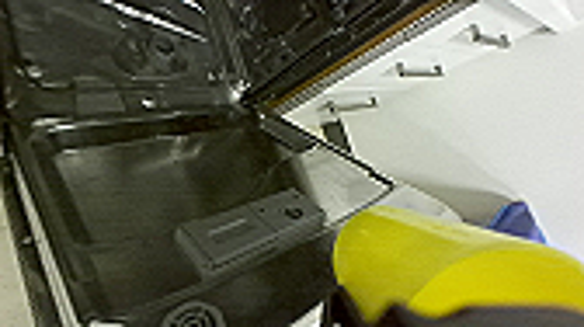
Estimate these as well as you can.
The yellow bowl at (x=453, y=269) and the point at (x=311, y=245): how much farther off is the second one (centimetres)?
26.2 cm.
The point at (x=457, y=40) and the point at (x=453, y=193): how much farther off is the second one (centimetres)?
33.1 cm.
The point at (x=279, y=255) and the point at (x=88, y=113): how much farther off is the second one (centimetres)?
29.7 cm.
